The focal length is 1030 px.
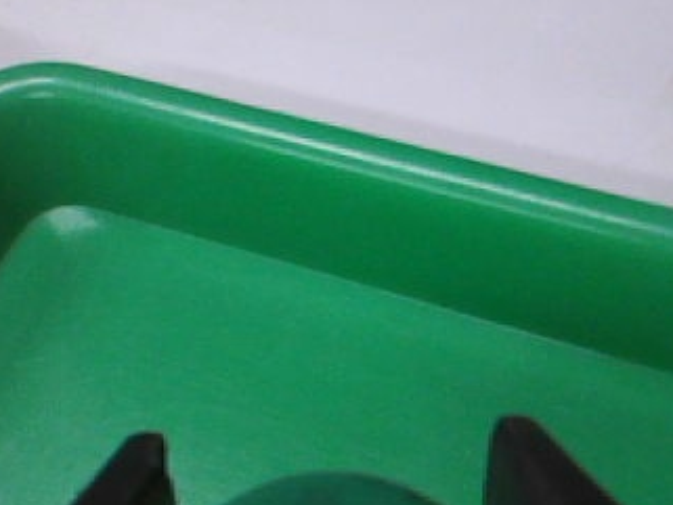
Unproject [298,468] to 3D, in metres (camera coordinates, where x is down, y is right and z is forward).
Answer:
(0.040, -0.007, 0.192)

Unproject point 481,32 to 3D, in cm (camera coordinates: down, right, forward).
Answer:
(-5.4, 3.5, 25.1)

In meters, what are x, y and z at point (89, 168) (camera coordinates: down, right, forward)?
(-0.018, -0.053, 0.221)

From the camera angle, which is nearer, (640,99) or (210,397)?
(210,397)

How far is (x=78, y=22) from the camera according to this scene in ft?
0.86

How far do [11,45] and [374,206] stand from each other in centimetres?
11.7

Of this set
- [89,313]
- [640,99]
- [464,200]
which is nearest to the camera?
[464,200]

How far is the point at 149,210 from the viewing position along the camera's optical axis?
222 millimetres

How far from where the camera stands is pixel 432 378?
200mm

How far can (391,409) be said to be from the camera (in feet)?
0.65

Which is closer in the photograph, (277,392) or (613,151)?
(277,392)

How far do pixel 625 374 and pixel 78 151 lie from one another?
4.74 inches

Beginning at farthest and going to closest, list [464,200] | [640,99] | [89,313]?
[640,99] → [89,313] → [464,200]

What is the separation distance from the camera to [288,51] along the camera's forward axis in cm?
25.2

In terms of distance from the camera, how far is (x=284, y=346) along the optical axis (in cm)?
20.6

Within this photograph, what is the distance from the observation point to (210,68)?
0.25 metres

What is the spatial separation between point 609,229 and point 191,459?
88 mm

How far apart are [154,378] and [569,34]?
0.13 m

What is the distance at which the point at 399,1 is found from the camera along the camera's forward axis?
25.9 centimetres

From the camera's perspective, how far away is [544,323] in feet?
0.66

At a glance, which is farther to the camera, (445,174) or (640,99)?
(640,99)

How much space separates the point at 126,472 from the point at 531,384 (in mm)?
112
